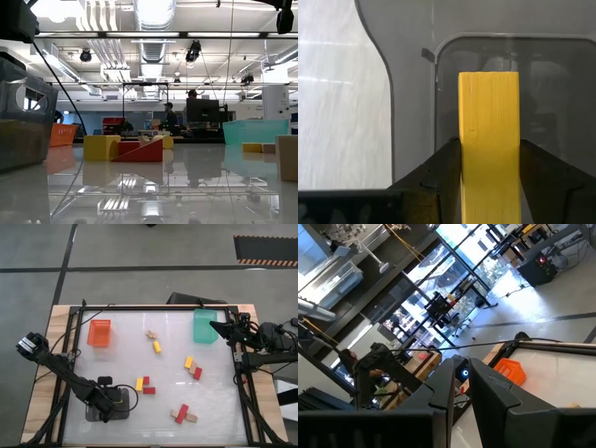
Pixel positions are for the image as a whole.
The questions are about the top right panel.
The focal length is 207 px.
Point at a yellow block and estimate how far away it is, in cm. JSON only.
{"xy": [488, 122], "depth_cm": 9.6}
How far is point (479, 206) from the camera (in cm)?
9.6
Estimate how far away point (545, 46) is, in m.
0.137
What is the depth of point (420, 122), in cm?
14.2
